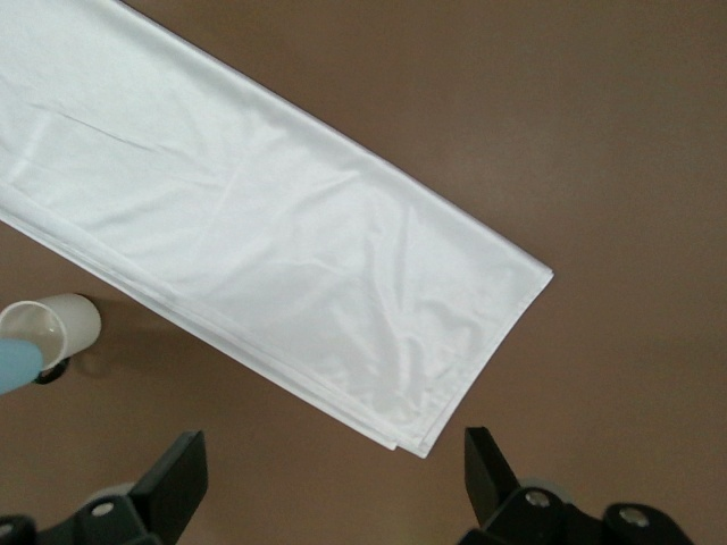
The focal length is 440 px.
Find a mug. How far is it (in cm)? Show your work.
Location: (57, 324)
Endpoints: (45, 298), (57, 365)
Span in pixels = √((57 - 45)² + (365 - 298)²) = 68 px
Actual span ≈ 9.1 cm
Distance from the camera = focal length · actual span / span in pixels = 440 · 9.1 / 68 = 58.9 cm
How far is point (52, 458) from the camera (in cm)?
67.8
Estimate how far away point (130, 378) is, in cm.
65.7
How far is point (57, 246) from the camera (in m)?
0.633
